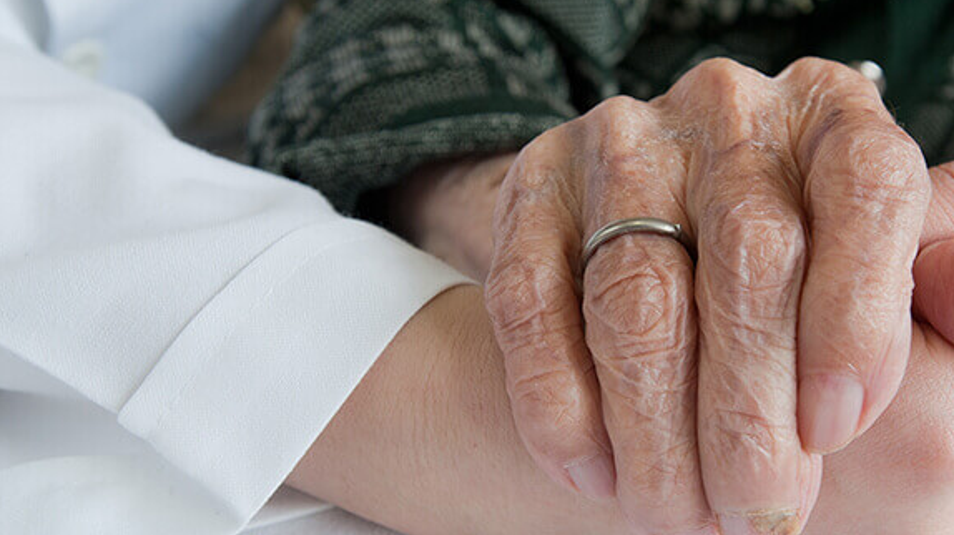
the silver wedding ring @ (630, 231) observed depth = 27.9 centimeters
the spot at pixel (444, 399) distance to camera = 31.5 centimeters
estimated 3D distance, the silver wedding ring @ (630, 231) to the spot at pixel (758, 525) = 6.1 centimeters
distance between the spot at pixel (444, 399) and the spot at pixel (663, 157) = 7.2 centimeters
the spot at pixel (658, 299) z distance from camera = 26.9 centimeters
